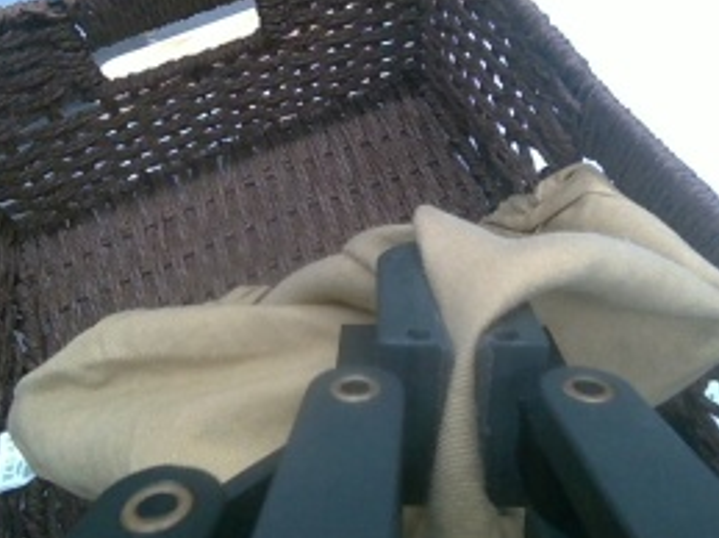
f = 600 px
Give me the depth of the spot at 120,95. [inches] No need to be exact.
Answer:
12 inches.
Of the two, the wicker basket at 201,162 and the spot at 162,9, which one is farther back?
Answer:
The wicker basket at 201,162.
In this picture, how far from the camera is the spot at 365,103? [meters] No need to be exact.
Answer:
0.36 meters.
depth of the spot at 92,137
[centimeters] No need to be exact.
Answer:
31 centimeters.
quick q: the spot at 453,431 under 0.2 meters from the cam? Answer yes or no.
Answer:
Yes.
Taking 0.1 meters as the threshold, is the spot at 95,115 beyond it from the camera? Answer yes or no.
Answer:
Yes.
